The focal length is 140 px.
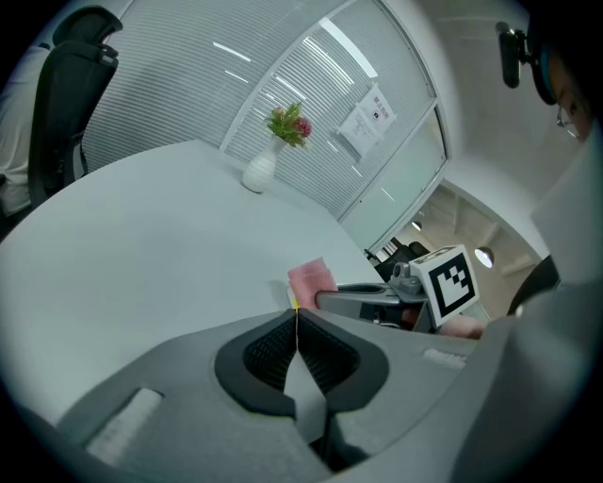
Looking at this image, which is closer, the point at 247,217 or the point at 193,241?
the point at 193,241

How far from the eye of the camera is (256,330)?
0.234ft

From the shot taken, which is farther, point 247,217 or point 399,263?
point 247,217

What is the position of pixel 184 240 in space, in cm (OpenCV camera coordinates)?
(-17.0, 0.1, 17.3)

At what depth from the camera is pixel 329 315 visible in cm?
9.4

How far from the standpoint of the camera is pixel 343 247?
2.027 feet

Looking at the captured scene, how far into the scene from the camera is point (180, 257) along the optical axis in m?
0.152

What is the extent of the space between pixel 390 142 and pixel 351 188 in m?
0.541

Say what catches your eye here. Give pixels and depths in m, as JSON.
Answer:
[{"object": "pink cloth", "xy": [311, 280], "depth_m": 0.191}]

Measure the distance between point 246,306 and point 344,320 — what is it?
0.131 metres

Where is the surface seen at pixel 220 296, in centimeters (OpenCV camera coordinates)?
(-9.8, 7.0, 15.3)

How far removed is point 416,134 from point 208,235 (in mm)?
1940

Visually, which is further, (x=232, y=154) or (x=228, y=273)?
(x=232, y=154)

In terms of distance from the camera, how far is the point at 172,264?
0.138 meters

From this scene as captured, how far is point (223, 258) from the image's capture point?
200 millimetres

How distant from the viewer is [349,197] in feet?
4.017

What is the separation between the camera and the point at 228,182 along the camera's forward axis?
411mm

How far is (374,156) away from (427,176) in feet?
3.757
